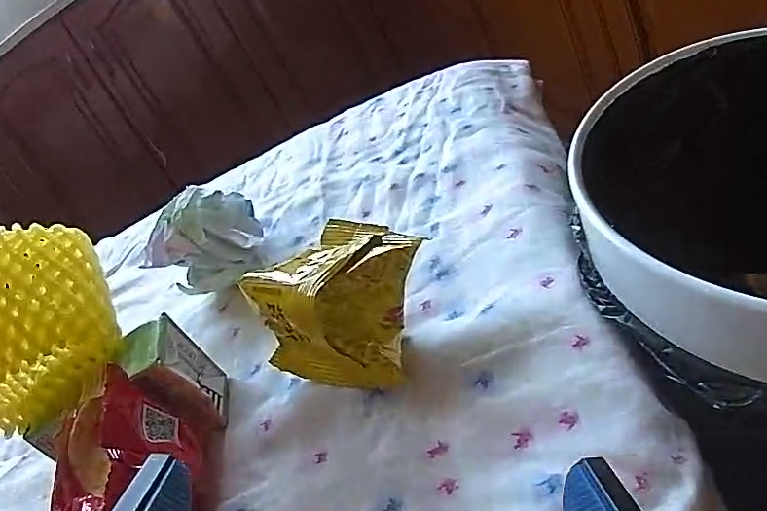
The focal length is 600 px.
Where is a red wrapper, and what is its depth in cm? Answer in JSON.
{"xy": [113, 432], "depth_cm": 20.3}
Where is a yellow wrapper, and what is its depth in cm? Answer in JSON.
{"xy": [329, 305], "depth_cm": 20.5}
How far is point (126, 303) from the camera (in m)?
0.390
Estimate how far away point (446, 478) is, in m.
0.181
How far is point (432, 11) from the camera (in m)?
1.177
